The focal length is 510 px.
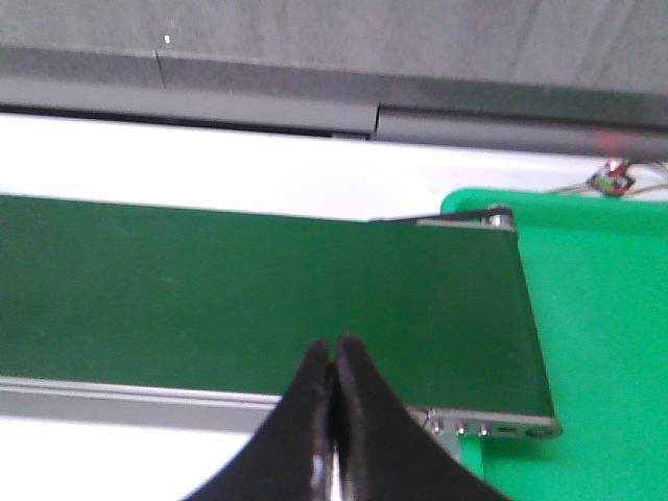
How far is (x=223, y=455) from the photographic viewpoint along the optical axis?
35.4cm

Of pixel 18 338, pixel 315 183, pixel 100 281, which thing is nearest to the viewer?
pixel 18 338

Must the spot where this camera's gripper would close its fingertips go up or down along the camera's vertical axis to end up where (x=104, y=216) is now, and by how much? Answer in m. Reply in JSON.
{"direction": "up", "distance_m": 0.048}

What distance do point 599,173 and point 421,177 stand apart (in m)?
0.184

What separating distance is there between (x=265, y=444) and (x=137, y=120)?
0.554m

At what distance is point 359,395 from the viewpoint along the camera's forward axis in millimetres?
87

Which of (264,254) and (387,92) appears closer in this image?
(264,254)

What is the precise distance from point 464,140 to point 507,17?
0.144 meters

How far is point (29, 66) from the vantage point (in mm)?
500

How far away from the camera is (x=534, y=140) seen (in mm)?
561

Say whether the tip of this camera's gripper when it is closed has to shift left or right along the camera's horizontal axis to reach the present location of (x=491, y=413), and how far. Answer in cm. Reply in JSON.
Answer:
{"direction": "right", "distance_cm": 9.2}

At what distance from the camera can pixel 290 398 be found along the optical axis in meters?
0.086

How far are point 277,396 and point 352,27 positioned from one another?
15.42 inches

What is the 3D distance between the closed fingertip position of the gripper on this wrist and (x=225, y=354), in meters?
0.222

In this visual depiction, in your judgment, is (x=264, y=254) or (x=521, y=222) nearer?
(x=264, y=254)

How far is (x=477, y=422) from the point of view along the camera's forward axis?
30.9cm

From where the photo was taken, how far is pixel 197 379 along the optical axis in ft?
1.027

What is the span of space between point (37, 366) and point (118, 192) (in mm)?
222

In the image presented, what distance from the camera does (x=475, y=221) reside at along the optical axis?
1.354ft

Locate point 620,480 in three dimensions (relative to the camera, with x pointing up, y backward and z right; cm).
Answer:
(-16.5, -35.3, 19.8)

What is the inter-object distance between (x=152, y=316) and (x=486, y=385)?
21.7cm

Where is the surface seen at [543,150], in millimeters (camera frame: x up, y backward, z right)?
(97, -570, 234)

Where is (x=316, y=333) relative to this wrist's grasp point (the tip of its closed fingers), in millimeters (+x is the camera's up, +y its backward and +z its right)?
(-30, -219, -12)

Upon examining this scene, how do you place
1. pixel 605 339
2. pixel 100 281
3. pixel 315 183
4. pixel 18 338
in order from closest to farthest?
1. pixel 18 338
2. pixel 100 281
3. pixel 605 339
4. pixel 315 183

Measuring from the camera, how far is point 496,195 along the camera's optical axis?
47.5cm

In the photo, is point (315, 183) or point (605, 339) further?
point (315, 183)

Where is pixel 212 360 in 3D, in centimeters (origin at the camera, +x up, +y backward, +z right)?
(-7.6, -32.0, -7.3)
